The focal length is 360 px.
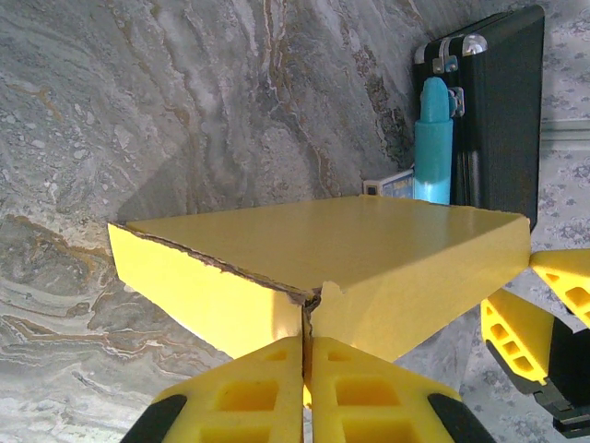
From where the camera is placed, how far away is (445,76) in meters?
0.323

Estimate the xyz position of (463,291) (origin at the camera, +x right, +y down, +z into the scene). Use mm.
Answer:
(73, 31, 161)

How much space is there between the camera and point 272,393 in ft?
0.227

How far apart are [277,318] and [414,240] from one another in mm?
84

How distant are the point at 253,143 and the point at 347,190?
0.104 meters

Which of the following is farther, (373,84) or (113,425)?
(373,84)

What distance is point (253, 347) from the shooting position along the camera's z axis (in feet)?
0.362

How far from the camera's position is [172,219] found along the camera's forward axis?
192 millimetres

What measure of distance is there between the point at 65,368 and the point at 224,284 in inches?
4.64

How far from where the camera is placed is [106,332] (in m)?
0.183

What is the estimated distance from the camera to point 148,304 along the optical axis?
198mm

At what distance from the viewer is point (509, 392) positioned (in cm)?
61.5

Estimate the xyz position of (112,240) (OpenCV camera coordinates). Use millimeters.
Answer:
(-91, 9, 176)

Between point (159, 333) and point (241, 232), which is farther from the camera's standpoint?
point (159, 333)

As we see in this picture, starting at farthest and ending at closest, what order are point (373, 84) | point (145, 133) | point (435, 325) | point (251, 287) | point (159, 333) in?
point (373, 84) > point (159, 333) > point (145, 133) > point (435, 325) > point (251, 287)

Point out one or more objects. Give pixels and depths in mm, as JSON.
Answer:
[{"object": "yellow box", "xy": [323, 249], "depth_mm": 139}]

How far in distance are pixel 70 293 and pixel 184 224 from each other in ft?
0.202

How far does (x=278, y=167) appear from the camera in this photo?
24.9 centimetres
